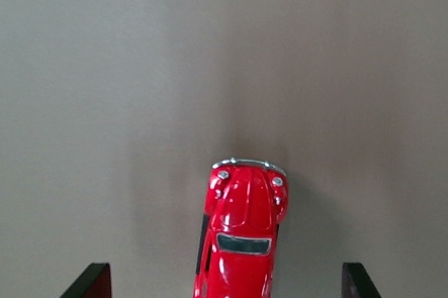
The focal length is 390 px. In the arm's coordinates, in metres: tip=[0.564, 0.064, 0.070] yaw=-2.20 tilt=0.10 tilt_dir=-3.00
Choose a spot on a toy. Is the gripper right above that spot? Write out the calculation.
Toy: at (240, 250)
Where the gripper would land: (226, 234)
Error right in the picture ~ 0.006 m
Error up in the picture ~ -0.009 m
Picture right, in the arm's axes = (cos(yaw), sin(yaw)) = (cos(-2.20), sin(-2.20)) = (-0.589, -0.808)
Picture up, in the arm's axes = (-sin(yaw), cos(yaw)) = (0.808, -0.589)
Move = error right * picture right + error up * picture up = 0.006 * (-0.589, -0.808) + (-0.009) * (0.808, -0.589) = (-0.011, 0.000) m
New position = tip + move = (0.564, 0.064) + (-0.011, 0.000) = (0.553, 0.064) m
Length of the move = sqrt((-0.011)**2 + 0.000**2) = 0.011 m
Lined up (within 0.02 m)? 0.011 < 0.02, so yes
